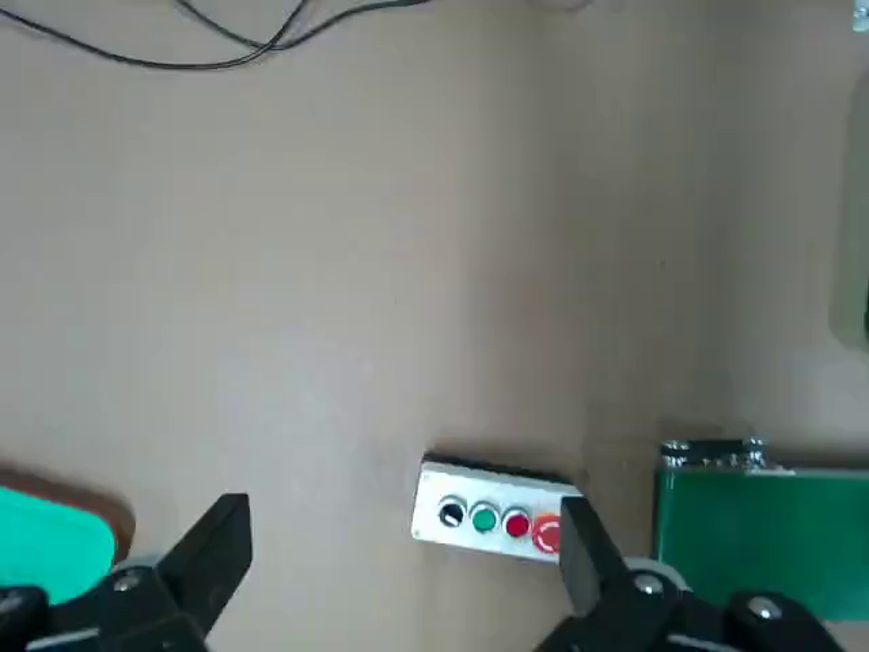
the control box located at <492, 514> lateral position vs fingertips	Right: 57 millimetres
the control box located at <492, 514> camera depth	520 millimetres
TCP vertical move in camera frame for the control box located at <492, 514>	Down
